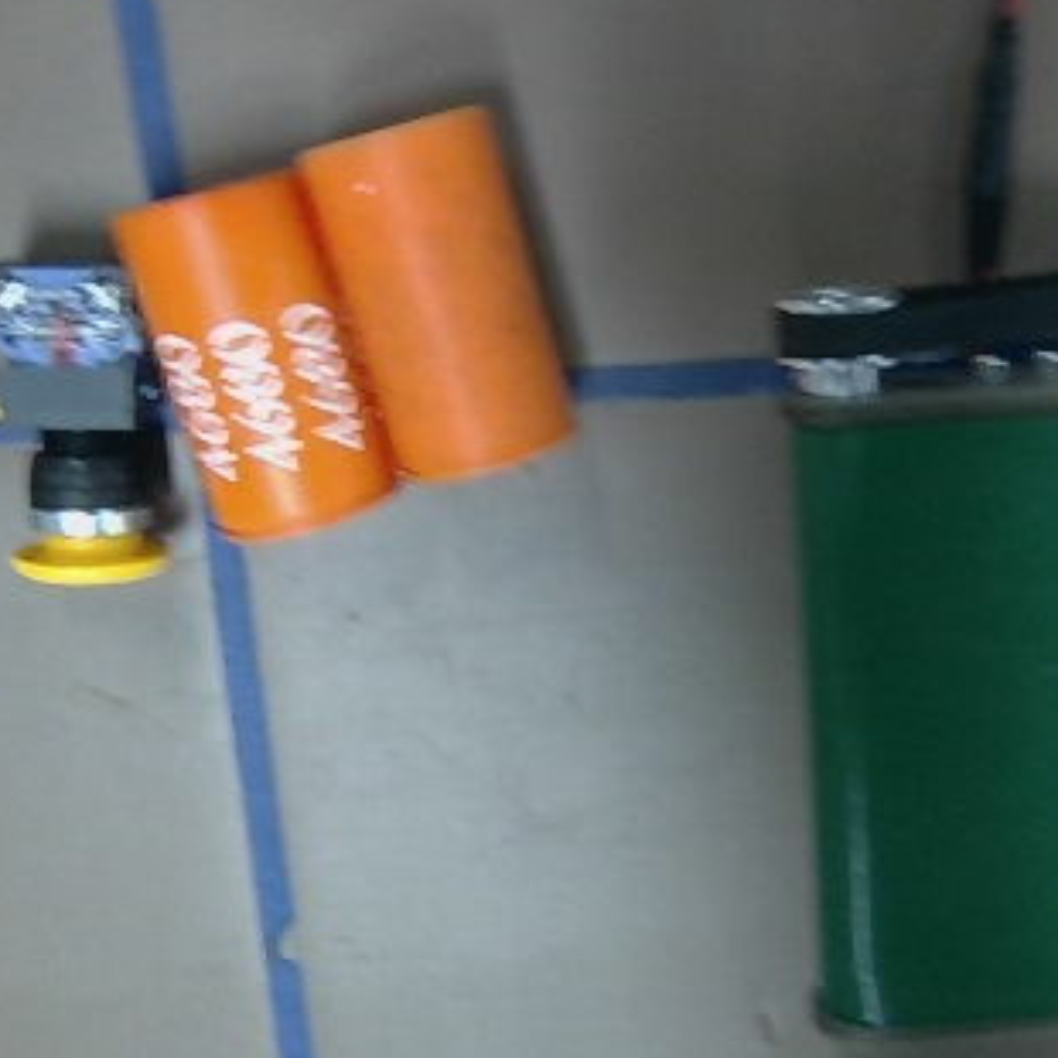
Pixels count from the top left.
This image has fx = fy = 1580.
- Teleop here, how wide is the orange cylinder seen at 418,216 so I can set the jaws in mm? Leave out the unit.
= 44
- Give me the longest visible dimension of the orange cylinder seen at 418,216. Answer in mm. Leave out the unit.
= 81
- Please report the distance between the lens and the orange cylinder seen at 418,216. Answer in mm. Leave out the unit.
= 359
